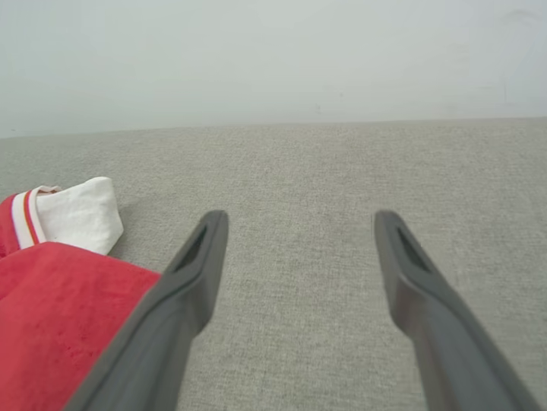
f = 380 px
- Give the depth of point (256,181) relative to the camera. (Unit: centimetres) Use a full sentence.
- Relative to the camera, point (256,181) sits at a depth of 34.3 cm.
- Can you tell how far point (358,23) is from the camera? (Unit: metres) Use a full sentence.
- In this image, the depth of point (358,23) is roughly 0.496 m.
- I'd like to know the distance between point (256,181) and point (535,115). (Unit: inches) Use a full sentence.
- distance from point (256,181) to point (535,115) is roughly 17.6 in
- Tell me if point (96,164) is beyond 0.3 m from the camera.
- yes
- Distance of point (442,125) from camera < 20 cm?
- no
